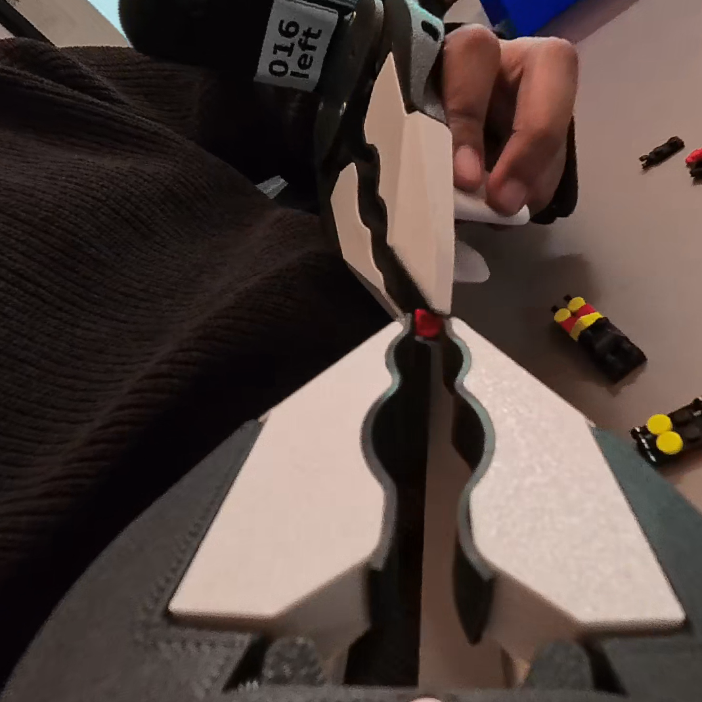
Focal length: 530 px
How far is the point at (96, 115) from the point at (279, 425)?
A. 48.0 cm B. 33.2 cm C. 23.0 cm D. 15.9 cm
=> B
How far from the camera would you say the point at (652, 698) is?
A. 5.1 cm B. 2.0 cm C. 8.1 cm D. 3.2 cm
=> A
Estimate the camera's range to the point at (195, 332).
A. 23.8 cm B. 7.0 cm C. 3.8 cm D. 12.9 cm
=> A
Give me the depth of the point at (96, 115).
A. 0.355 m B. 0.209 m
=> A
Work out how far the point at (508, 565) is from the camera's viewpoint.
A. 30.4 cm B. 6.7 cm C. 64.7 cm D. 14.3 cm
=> B
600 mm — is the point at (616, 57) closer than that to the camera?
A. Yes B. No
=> A
